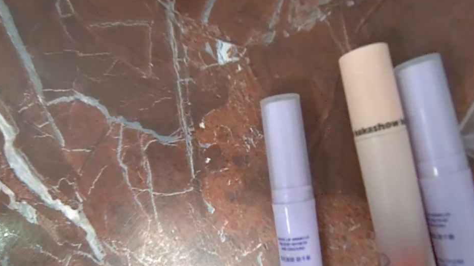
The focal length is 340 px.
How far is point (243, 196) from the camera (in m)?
0.158
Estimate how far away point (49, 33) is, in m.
0.183
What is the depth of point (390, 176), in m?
0.125
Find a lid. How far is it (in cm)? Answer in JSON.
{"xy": [367, 77], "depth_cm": 12.5}
